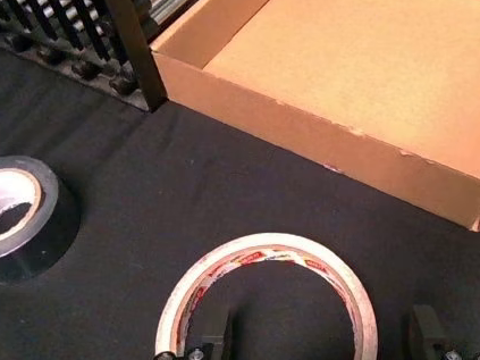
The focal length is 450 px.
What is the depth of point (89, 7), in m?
0.256
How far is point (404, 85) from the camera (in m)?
0.280
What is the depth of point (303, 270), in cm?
21.2
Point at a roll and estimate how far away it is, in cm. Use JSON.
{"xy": [11, 237], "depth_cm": 19.8}
